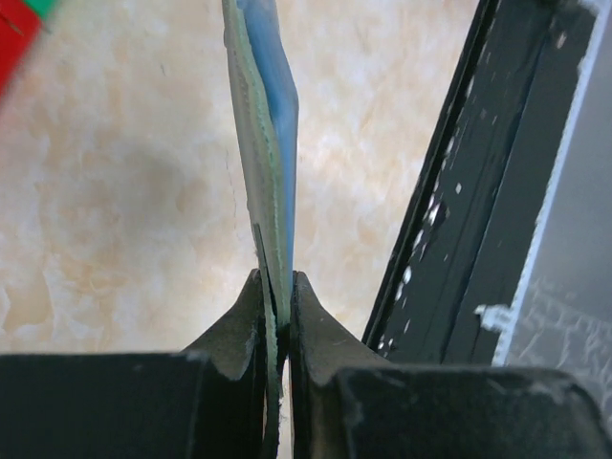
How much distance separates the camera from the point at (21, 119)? Its depth is about 27 centimetres.
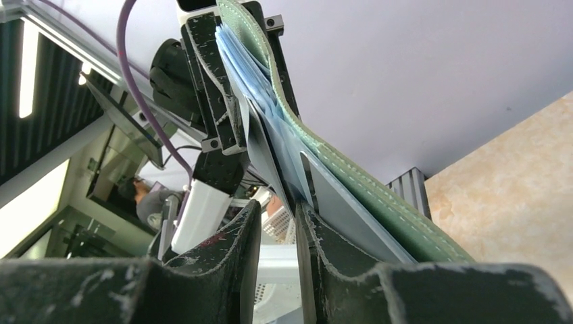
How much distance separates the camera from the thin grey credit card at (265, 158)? Its depth is about 13 centimetres.
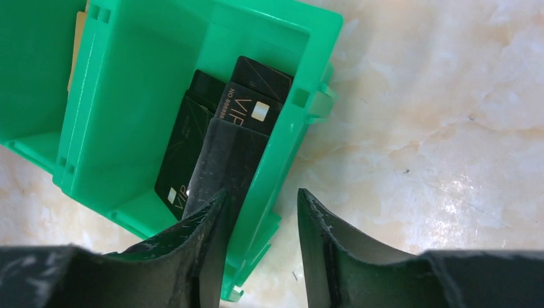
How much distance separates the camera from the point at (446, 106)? Its depth is about 16 centimetres.
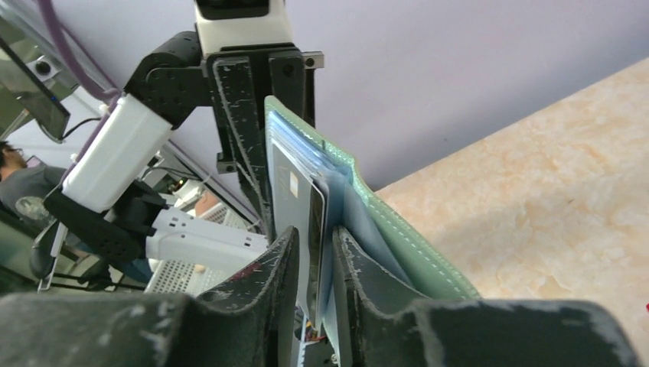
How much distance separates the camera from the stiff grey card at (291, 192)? Its depth is about 16 centimetres.
